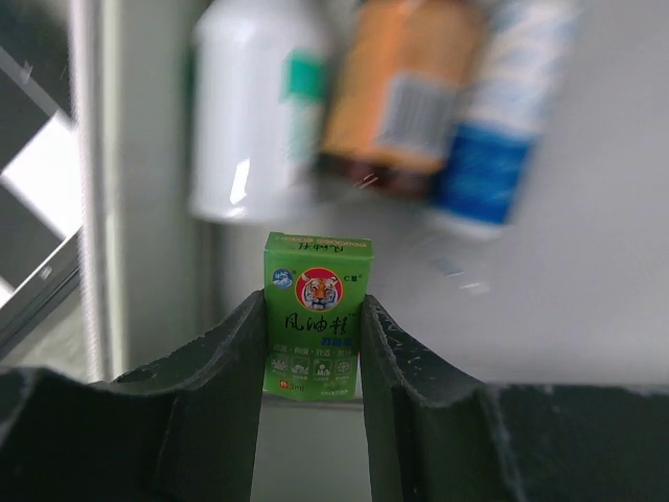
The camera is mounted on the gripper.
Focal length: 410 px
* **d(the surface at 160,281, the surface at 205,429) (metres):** 0.076
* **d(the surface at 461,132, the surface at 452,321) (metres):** 0.086
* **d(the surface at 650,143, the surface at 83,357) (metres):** 0.280
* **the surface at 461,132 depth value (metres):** 0.145
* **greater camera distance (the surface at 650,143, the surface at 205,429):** surface at 650,143
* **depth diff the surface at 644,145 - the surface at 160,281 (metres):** 0.038
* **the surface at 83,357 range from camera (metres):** 0.203
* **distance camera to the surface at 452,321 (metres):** 0.188
